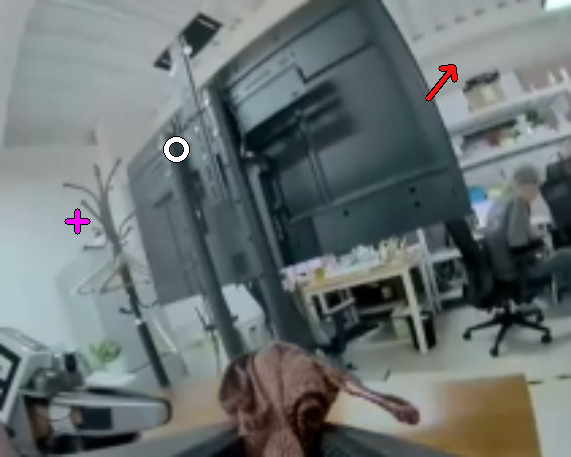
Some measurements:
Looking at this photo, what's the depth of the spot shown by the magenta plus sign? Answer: 7.0 ft
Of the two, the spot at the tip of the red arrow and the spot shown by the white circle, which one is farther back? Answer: the spot at the tip of the red arrow
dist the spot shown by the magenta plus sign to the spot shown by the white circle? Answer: 6.7 ft
